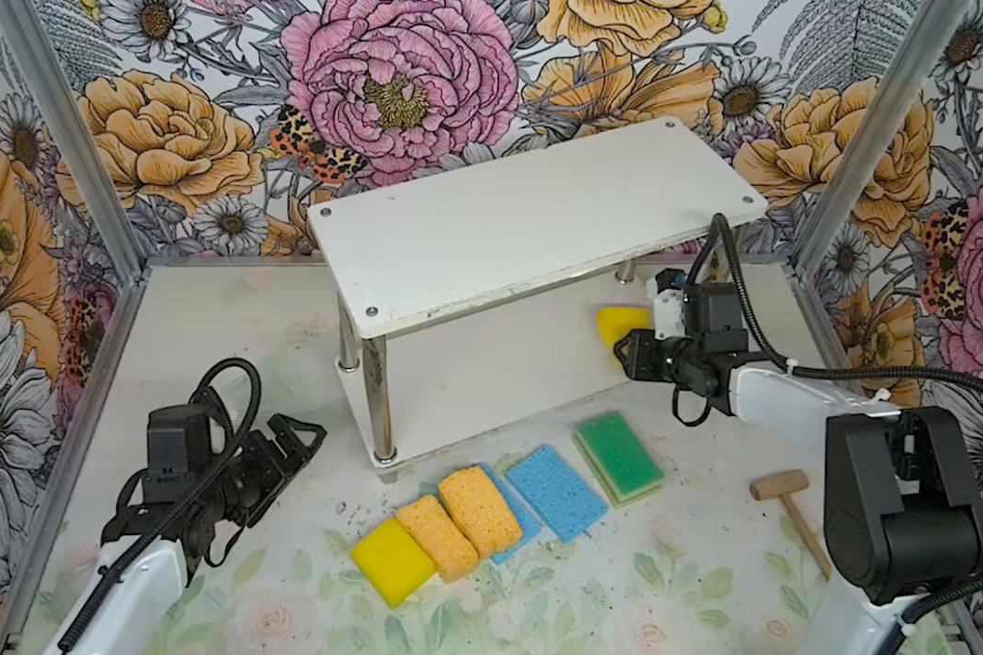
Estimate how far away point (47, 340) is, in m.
1.035
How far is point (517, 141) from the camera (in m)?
1.113
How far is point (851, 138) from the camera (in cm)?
110.9
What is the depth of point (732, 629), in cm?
84.6
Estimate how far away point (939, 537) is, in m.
0.507
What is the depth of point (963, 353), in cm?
91.5
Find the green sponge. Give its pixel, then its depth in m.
(630, 474), 0.936 m
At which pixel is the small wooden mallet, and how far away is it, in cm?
(772, 485), 95.3 cm
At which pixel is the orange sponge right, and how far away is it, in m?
(478, 510), 0.896 m
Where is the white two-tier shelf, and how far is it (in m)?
(473, 303), 0.726 m
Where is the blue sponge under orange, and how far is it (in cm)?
(527, 517), 92.2 cm
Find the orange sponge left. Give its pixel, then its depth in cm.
(451, 556), 87.2 cm
